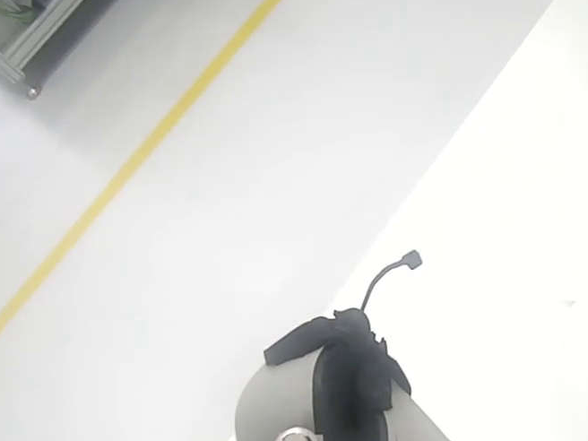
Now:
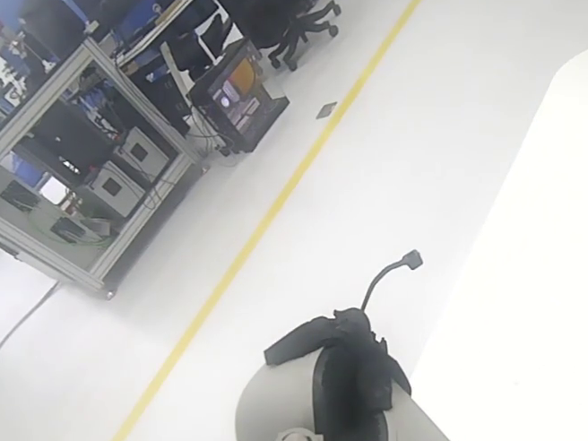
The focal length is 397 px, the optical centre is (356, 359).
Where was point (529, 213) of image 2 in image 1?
[542, 84]
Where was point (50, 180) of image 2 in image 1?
out of view
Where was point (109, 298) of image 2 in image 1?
[32, 96]
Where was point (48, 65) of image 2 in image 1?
out of view
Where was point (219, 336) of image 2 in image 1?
[168, 175]
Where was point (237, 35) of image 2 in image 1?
out of view
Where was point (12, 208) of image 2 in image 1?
out of view
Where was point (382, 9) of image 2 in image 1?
out of view
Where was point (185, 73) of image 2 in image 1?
out of view
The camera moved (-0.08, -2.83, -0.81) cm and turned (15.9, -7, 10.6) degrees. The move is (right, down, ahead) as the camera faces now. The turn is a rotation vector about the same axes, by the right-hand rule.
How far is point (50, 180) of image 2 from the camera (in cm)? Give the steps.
In image 1: out of view, so can't triangulate
Depth ~ 287.8 cm
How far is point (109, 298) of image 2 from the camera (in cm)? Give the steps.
In image 1: (32, 96)
Lens distortion: small
Without the rotation = (32, 96) rotated by (-15.9, 7, -10.6) degrees = (108, 293)
Shift in y = 293 - 298 = -5 px, too small to triangulate
Depth ~ 276.9 cm
